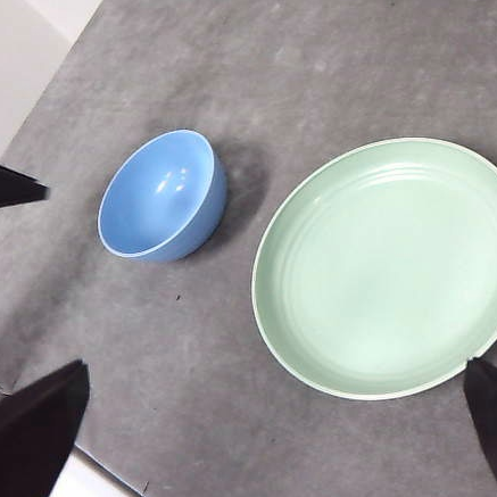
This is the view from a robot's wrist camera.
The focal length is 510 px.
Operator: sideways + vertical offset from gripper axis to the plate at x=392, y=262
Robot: To center the plate at x=392, y=262 on the tool axis, the gripper moves 8.4 cm to the right and 6.9 cm down.
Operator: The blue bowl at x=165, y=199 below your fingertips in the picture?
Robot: No.
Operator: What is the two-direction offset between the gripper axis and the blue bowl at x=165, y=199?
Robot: Go 11.3 cm to the left and 6.7 cm down.
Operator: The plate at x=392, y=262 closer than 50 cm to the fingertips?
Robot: Yes
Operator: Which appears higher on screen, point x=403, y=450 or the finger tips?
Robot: In the frame, the finger tips appear higher than point x=403, y=450.
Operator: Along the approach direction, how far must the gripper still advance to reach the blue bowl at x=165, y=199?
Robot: Around 40.2 cm to go.
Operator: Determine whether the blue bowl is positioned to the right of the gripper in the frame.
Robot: No
